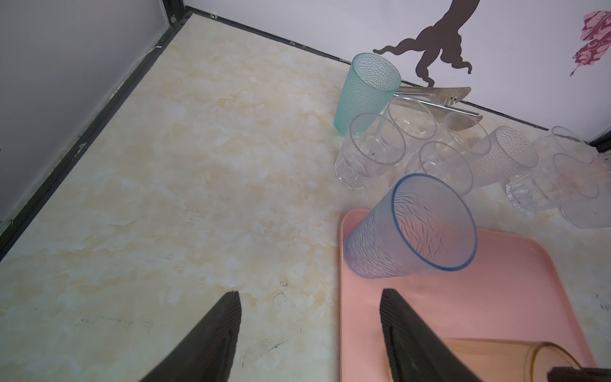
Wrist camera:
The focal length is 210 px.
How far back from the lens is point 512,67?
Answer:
Close to 51.9 centimetres.
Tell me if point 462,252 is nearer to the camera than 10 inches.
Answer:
yes
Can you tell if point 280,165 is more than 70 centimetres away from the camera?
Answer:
no
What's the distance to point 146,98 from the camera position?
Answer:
It's about 33.7 centimetres away.
